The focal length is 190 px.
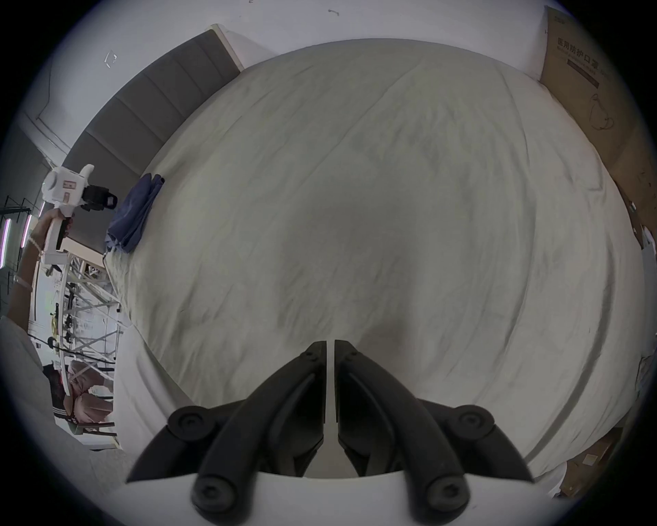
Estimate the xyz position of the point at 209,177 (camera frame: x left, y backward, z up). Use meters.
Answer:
(0.186, -0.248, 0.134)

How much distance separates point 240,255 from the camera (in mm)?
185

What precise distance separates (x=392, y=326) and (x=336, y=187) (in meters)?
0.132

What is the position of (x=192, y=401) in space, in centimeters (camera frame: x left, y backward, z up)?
(15.7, -15.0, -16.0)

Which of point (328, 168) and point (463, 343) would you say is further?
point (328, 168)

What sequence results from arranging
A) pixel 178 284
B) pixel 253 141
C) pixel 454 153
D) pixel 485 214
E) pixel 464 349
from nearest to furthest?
pixel 464 349 < pixel 485 214 < pixel 454 153 < pixel 178 284 < pixel 253 141

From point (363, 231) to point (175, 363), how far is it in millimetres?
268

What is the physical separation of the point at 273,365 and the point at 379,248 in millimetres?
130

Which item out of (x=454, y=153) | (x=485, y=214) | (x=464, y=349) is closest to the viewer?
(x=464, y=349)

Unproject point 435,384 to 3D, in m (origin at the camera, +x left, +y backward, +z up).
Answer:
(-0.078, -0.111, -0.089)

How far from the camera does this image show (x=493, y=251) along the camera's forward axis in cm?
12.2

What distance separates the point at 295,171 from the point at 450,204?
162 mm

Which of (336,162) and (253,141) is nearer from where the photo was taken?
(336,162)

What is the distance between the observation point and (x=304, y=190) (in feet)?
0.609

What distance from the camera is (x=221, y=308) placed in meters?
0.177

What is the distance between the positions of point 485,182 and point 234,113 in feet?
1.621

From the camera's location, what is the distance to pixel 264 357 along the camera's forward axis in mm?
149

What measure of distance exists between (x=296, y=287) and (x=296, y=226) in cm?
5.6

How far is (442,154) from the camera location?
161 mm

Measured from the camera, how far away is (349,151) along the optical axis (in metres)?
0.189

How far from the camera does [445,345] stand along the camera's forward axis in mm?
117

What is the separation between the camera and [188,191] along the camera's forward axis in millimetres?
255

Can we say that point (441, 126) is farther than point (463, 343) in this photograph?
Yes
